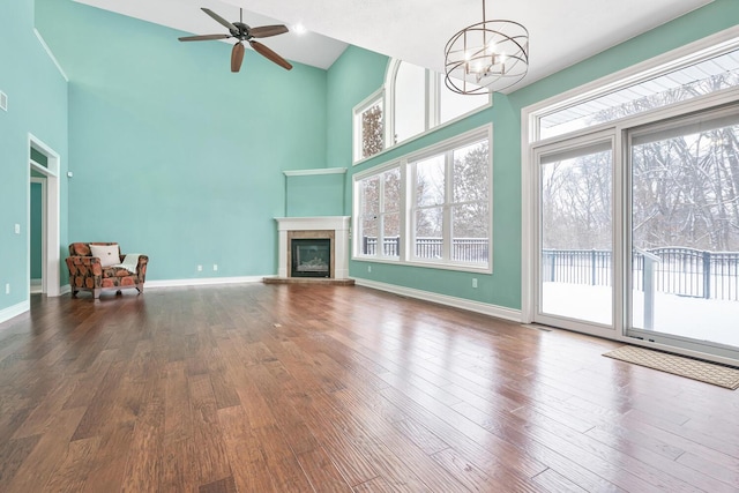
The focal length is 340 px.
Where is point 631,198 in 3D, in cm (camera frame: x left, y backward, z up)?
(-243, -314, 45)

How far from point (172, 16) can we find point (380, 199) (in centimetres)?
575

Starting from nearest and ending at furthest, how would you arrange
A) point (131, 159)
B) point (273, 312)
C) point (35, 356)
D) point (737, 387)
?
point (737, 387), point (35, 356), point (273, 312), point (131, 159)

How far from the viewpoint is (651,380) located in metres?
2.28

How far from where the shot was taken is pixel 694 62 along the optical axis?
2.73m

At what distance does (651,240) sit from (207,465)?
12.1 ft

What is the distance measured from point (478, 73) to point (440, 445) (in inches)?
103

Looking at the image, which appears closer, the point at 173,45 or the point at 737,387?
the point at 737,387

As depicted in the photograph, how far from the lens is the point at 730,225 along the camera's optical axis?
2.56 metres

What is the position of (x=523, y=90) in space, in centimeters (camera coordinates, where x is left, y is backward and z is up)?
(-181, -396, 183)

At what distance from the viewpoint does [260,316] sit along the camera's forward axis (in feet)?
13.8

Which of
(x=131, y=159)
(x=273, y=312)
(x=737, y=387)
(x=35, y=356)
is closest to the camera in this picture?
(x=737, y=387)

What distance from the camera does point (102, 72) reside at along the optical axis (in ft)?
21.9

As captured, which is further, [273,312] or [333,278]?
[333,278]

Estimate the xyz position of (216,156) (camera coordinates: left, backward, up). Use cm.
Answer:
(349, -770, 205)

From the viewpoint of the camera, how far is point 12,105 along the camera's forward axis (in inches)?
161

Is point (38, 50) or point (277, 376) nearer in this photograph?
point (277, 376)

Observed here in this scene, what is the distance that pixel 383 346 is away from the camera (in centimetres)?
298

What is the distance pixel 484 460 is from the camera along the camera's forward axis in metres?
1.41

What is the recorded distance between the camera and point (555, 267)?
3.75 m

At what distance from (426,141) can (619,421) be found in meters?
4.64

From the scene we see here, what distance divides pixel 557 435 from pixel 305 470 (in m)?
1.17

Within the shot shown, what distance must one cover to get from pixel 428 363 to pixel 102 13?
352 inches
